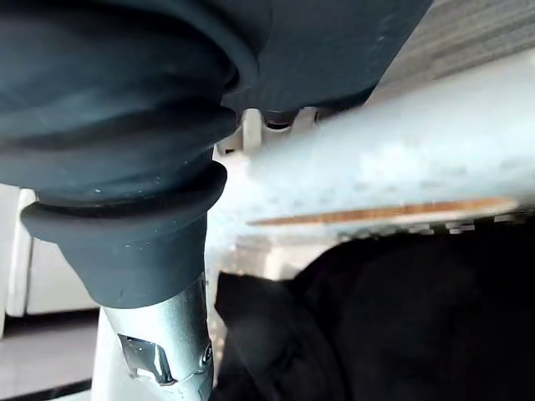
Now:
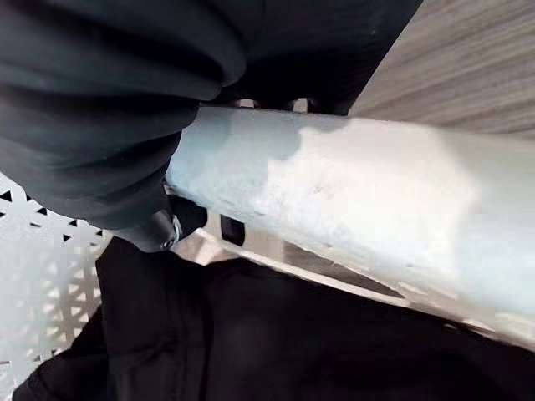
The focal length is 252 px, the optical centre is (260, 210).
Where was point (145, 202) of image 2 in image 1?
on the gripper
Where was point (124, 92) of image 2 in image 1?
on the gripper
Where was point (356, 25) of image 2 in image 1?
on the gripper
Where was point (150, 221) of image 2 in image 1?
on the gripper
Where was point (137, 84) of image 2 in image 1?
on the gripper
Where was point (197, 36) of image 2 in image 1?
on the gripper
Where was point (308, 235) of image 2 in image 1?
moved
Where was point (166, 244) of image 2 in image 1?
on the gripper
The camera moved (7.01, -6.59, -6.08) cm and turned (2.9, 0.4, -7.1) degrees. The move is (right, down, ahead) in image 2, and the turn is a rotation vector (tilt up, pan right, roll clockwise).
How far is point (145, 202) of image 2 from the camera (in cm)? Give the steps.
Same point in image 1: it moves with the camera, so can't triangulate
Depth ≈ 6.3 cm
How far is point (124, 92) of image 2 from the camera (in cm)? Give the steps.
Same point in image 1: it moves with the camera, so can't triangulate
Depth ≈ 3.8 cm
